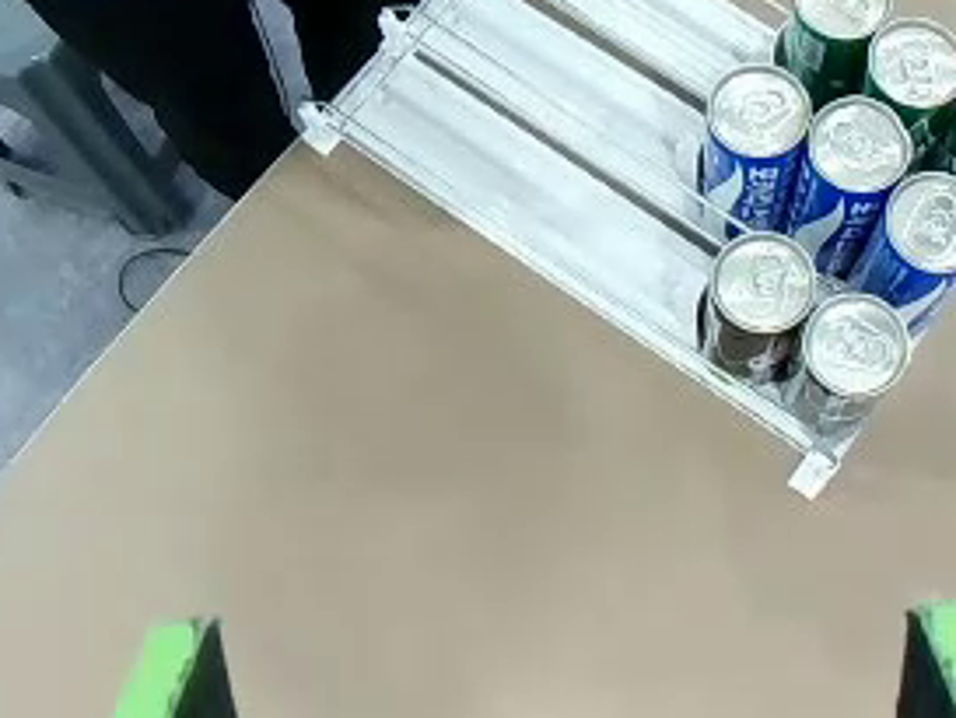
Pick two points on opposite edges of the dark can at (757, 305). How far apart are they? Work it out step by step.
Physical size ≈ 4.7 cm
Opposite edges: (710, 292), (804, 319)
Apparent size = sqrt((804 - 710)^2 + (319 - 292)^2) = 98 px
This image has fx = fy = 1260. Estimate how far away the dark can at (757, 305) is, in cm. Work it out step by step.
Depth = focal length * physical size / apparent size = 1260 * 4.7 / 98 = 60.4 cm
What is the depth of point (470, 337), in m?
0.729
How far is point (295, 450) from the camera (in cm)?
71.3
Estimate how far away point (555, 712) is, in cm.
65.7
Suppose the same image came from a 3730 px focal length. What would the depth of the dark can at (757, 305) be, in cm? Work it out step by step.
Depth = focal length * physical size / apparent size = 3730 * 4.7 / 98 = 178.9 cm
